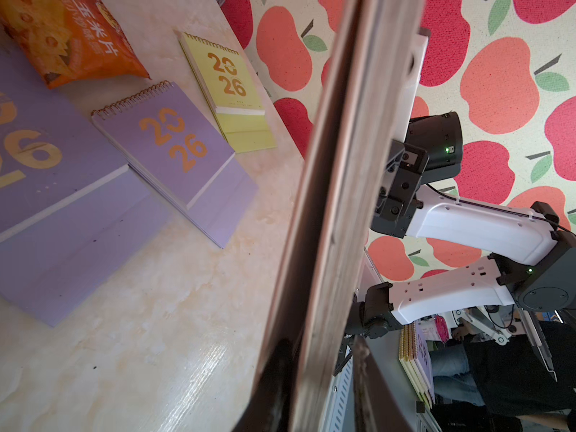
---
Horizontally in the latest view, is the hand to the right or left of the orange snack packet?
right
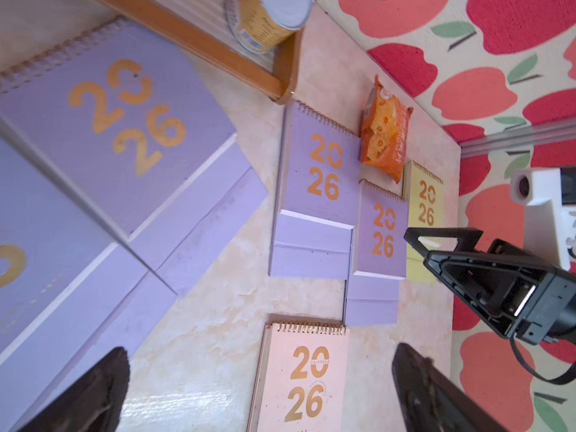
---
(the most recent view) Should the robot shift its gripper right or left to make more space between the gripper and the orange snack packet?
left
